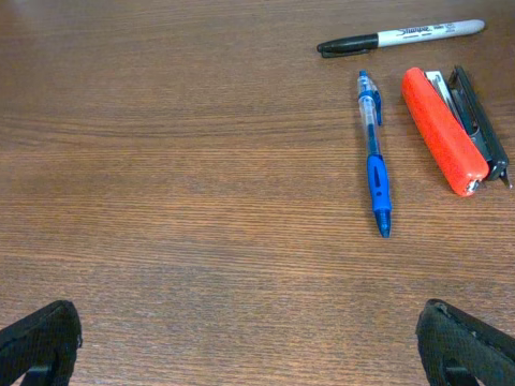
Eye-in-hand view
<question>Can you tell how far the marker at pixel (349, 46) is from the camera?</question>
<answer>0.297 m</answer>
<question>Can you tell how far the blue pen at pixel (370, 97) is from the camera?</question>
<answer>0.260 m</answer>
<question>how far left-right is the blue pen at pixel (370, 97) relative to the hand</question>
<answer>0.088 m to the right</answer>
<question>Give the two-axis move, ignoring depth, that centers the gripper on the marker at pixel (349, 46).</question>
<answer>0.082 m to the right, 0.055 m up</answer>
